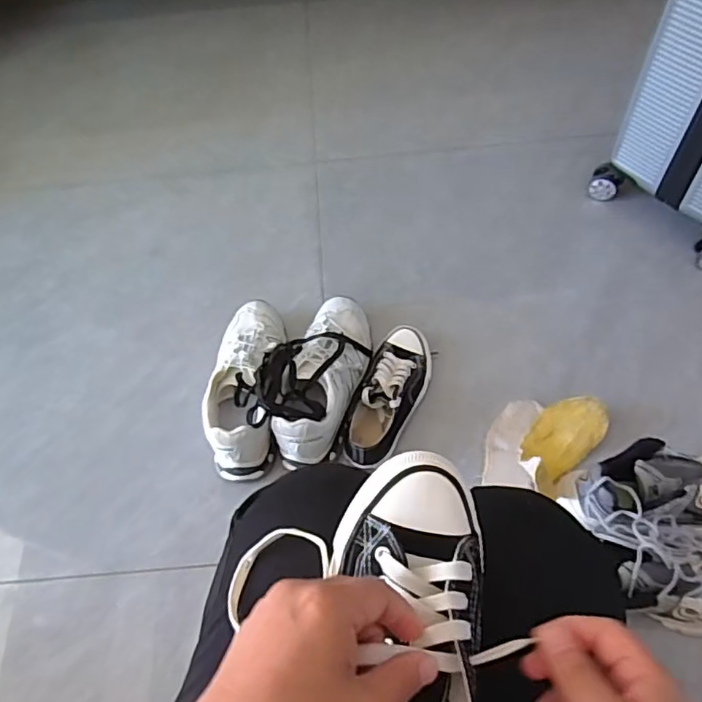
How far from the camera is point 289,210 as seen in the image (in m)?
1.145

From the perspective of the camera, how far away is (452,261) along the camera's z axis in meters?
1.068

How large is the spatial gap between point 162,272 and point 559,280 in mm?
713

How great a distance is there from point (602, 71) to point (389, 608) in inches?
56.14

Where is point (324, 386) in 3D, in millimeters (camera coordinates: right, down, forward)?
(-37, 49, 807)

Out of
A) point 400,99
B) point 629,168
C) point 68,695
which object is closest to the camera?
point 68,695

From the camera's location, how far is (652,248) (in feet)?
3.539

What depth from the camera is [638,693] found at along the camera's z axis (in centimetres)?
28.6

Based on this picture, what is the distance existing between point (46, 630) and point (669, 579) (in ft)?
2.521

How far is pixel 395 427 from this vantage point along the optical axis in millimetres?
844

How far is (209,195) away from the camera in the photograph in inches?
45.78

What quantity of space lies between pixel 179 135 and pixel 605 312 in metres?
0.936

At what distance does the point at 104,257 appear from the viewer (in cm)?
110.8

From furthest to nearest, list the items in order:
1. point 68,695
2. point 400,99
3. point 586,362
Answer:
point 400,99 → point 586,362 → point 68,695

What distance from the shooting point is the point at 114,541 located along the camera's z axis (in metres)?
0.816

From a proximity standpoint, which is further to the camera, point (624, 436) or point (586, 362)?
point (586, 362)

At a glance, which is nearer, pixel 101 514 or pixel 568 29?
pixel 101 514

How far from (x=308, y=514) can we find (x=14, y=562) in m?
0.597

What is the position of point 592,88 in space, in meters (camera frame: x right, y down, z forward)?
(0.539, -0.587, 1.306)

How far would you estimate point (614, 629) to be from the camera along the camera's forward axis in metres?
0.318

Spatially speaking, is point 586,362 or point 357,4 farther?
point 357,4

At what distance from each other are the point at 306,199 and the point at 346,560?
924 mm

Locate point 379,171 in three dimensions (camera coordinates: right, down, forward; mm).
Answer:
(57, -365, 1189)
